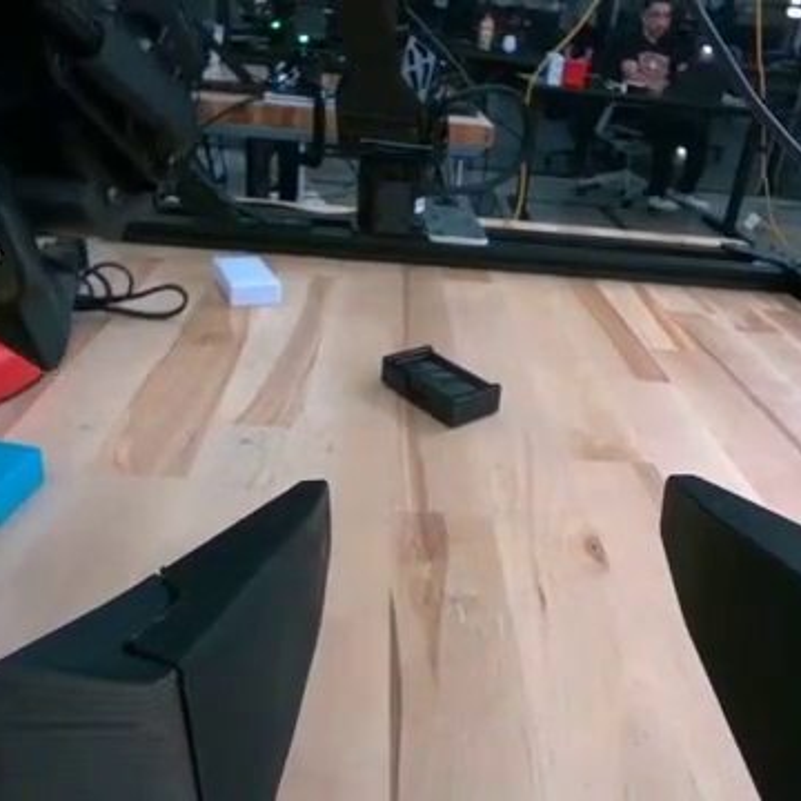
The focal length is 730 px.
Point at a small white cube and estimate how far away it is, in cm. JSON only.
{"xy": [250, 285], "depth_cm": 49.0}
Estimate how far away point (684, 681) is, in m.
0.240
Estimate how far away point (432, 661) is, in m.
0.237
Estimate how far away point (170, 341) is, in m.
0.433
